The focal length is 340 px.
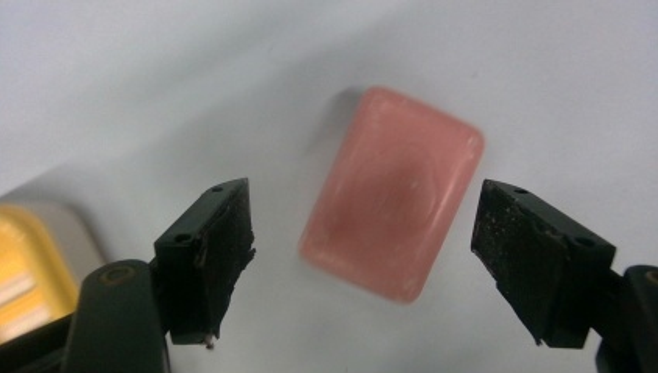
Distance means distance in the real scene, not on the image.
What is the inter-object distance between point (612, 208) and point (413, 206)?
0.103 metres

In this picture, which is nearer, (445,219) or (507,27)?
(445,219)

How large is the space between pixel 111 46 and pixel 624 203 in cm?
25.3

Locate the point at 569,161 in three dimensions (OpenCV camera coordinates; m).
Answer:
(0.112, -0.012, 0.157)

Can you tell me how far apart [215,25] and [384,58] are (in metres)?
0.081

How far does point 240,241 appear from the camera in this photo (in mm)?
96

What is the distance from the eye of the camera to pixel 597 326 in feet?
0.220

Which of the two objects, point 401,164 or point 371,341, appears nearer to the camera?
point 401,164

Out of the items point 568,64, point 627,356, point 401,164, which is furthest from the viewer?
point 568,64

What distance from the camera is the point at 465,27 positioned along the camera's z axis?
15.6 centimetres

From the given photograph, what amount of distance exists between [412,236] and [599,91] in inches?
4.54

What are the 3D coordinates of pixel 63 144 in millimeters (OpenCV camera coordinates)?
(-129, -20, 163)

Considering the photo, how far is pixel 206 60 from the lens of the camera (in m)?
0.160

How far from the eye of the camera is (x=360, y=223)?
0.131 metres

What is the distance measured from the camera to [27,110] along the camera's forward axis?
163 millimetres

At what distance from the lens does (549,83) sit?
15.6cm

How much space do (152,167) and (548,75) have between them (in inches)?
7.53

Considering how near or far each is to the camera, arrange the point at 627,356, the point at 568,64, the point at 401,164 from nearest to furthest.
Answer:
the point at 627,356 → the point at 401,164 → the point at 568,64

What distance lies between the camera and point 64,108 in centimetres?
16.2

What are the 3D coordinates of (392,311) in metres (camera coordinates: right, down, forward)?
(0.030, 0.060, 0.162)

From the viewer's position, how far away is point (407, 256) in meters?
0.131

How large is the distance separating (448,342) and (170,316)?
5.38 inches

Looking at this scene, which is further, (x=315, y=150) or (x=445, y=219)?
(x=315, y=150)
